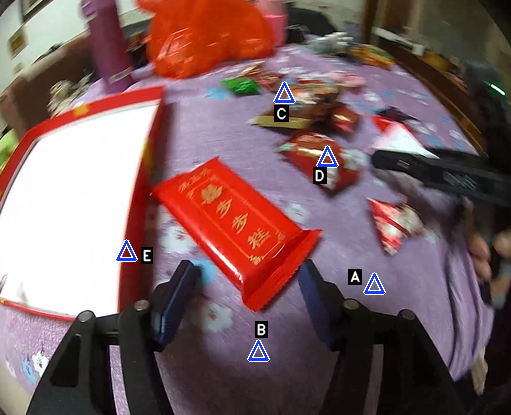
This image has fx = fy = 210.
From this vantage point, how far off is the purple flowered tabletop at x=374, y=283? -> I'd estimate 124 millimeters.
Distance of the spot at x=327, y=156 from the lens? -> It's roughly 158 millimeters from the lens.
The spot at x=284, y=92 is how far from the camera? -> The depth is 190 millimeters.
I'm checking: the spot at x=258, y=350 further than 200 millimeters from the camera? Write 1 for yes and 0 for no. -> 0
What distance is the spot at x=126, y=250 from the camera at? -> 106 millimeters from the camera.
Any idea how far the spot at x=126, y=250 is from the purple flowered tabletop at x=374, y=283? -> My estimate is 166 millimeters.
